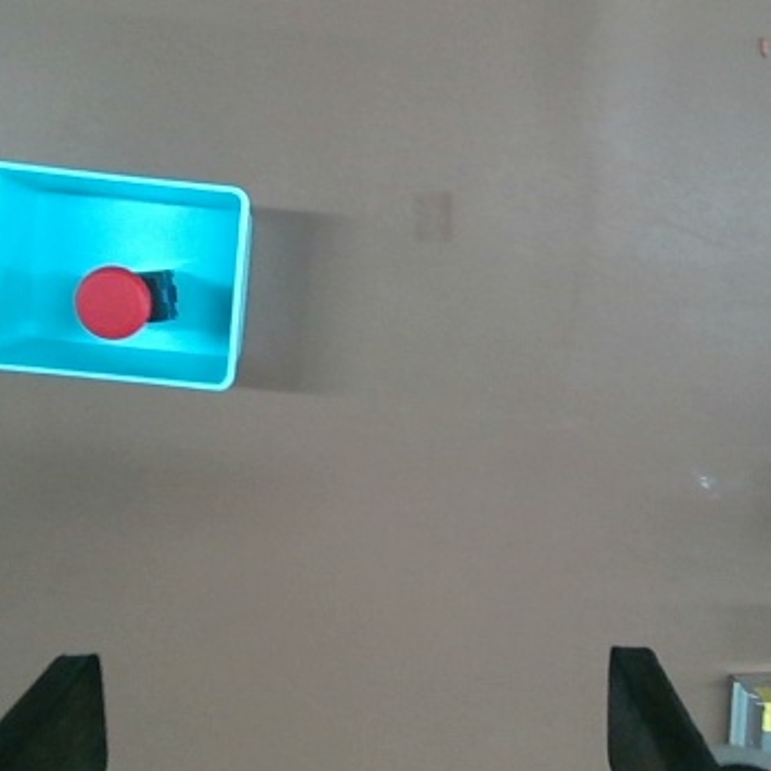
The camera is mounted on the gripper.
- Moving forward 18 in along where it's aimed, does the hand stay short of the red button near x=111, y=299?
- no
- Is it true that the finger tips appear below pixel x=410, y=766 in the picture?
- no
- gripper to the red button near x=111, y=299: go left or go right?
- left
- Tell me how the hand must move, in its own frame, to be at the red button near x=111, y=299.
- 5.8 in to the left, 2.5 in up, 11.2 in forward
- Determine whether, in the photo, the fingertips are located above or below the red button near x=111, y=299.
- below
